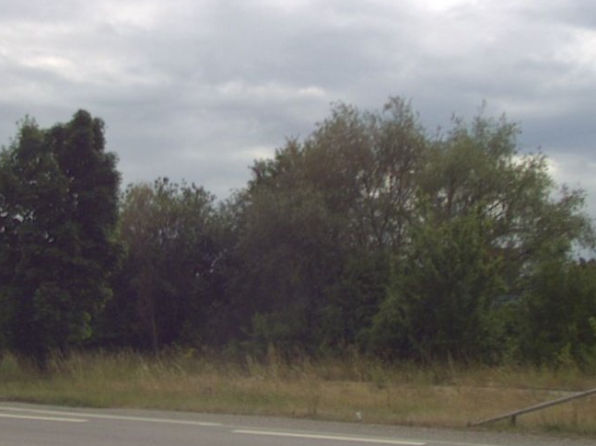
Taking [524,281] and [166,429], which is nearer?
[166,429]

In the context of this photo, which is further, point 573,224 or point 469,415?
point 573,224

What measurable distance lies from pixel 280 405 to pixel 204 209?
22.3 meters

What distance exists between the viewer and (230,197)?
39.3 m

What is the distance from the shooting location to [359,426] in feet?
48.5

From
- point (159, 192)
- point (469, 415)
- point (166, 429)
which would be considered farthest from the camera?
point (159, 192)

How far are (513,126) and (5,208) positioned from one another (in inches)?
780

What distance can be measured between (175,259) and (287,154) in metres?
6.14

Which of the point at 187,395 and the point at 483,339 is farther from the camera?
the point at 483,339

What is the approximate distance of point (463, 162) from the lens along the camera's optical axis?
34118 mm

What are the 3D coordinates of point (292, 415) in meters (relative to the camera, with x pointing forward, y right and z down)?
(16.31, -0.11, 3.30)

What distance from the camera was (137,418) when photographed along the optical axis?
53.0 feet

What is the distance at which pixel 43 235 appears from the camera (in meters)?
27.6

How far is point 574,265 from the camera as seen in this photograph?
29.6 m

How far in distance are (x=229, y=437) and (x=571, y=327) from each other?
1728 centimetres

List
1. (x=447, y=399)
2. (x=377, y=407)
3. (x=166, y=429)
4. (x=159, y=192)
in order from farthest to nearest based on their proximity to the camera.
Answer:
(x=159, y=192), (x=447, y=399), (x=377, y=407), (x=166, y=429)

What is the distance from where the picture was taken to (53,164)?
27.7 meters

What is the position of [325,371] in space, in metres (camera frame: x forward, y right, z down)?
(28.80, 0.81, 4.48)

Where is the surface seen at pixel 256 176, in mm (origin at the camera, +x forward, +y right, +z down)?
(41878, -1957, -2025)

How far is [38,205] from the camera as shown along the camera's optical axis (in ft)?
89.8

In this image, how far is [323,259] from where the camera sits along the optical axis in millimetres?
32841

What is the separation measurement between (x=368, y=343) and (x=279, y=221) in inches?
262

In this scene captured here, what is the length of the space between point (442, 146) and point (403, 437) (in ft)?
82.4
